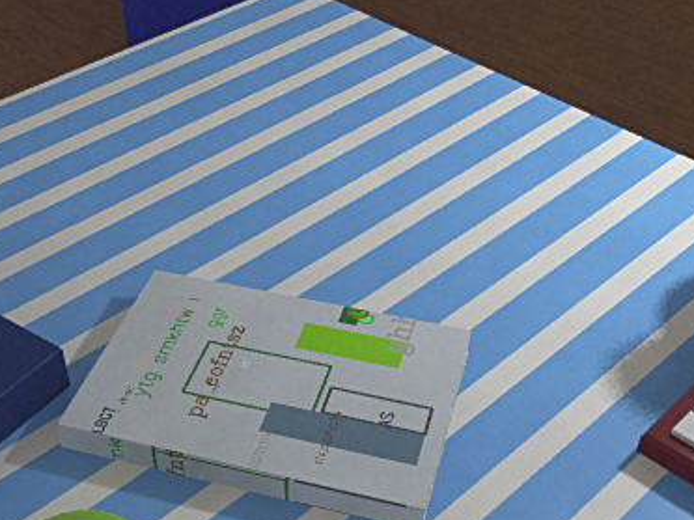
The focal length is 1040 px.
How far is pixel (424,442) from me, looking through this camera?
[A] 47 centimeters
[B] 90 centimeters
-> A
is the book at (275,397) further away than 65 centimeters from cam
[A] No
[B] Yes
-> A
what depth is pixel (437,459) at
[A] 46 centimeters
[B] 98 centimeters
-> A
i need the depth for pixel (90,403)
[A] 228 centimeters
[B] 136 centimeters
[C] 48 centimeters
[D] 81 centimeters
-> C
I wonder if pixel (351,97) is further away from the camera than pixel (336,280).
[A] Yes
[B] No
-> A
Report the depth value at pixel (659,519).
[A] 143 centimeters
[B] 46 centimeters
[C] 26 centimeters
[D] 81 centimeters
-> B
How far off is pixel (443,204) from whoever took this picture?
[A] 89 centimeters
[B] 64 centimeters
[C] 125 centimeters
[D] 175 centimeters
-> B
